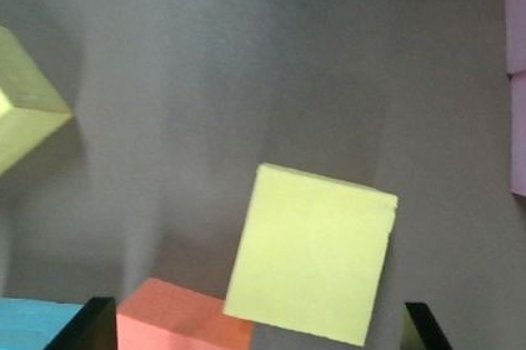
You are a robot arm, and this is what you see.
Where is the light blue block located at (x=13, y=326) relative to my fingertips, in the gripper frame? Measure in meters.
The gripper should go 0.117 meters to the left, 0.027 meters down and 0.054 meters forward.
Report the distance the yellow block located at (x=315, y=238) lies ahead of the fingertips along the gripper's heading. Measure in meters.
About 0.037 meters, forward only.
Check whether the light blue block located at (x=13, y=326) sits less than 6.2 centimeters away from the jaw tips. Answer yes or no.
No.
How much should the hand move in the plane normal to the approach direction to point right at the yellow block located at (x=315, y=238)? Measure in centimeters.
To line the gripper up with the yellow block located at (x=315, y=238) in its own frame, it should move 2.1 centimeters to the right and 2.0 centimeters up.
